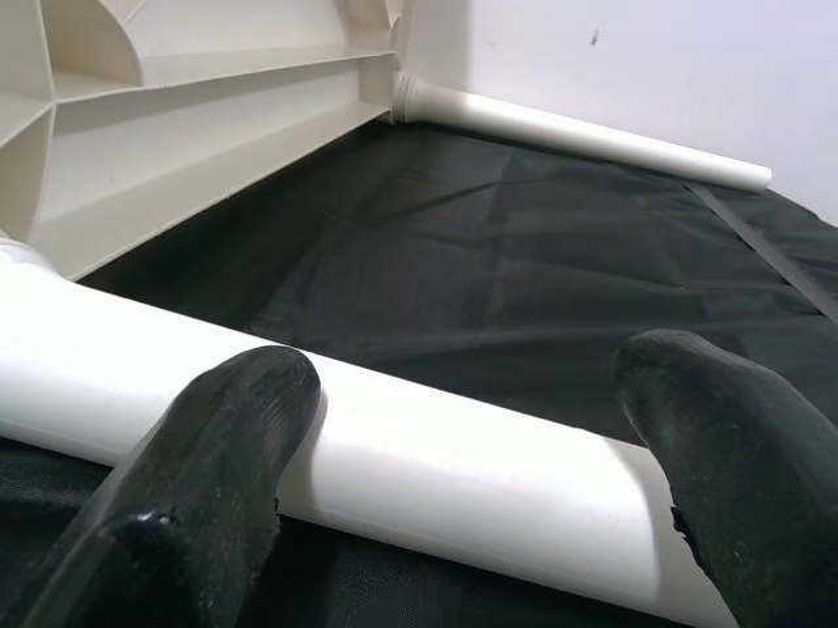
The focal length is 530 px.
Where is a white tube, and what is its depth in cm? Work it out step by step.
Location: (423, 101)
Edges: (396, 95), (762, 190)
Size in pixels = √((762 - 396)² + (190 - 95)²) = 378 px
Actual size ≈ 35.9 cm
Depth = focal length · actual size / size in pixels = 530 · 35.9 / 378 = 50.3 cm
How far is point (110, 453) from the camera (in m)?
0.103
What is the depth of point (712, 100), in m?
0.515
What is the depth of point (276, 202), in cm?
27.9
